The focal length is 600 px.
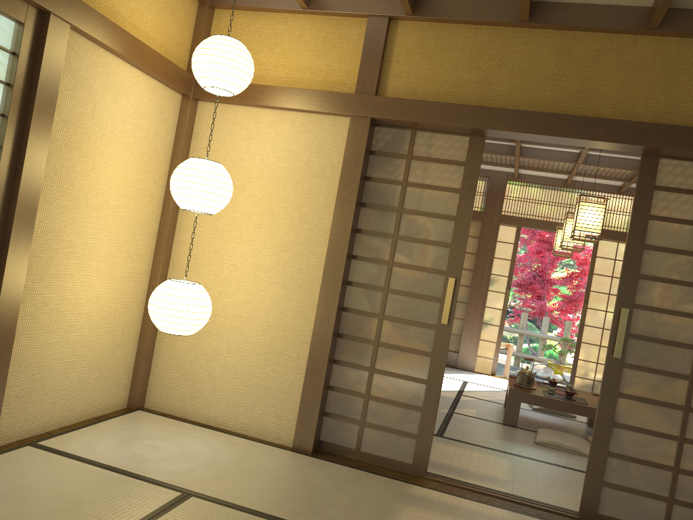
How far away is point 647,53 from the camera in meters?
3.53

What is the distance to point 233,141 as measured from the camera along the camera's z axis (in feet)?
13.8

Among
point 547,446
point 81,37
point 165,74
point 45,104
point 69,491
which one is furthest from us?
point 547,446

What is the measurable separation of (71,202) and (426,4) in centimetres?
248

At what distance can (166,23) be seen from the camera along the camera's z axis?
3916 millimetres

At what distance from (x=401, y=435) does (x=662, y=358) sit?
5.44ft

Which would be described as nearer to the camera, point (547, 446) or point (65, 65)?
point (65, 65)

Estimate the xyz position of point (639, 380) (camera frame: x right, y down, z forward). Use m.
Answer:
(1.74, 0.72, 3.58)

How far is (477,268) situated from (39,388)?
21.8ft

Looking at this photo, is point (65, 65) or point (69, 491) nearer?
point (69, 491)

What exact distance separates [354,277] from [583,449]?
2663 mm

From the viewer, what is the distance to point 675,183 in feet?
11.7

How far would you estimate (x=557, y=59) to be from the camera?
3669 mm

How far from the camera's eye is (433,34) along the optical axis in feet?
12.7

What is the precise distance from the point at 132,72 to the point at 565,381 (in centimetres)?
905

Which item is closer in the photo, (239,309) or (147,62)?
(147,62)

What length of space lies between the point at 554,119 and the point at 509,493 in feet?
7.68

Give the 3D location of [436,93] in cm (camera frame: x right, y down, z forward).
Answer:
(58, -107, 386)

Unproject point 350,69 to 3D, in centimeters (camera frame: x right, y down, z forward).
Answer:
(3, -127, 401)

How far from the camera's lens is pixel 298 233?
405 centimetres

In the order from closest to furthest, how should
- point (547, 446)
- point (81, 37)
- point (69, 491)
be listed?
point (69, 491) → point (81, 37) → point (547, 446)

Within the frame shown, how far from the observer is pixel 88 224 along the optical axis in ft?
11.6

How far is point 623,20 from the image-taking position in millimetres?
3515
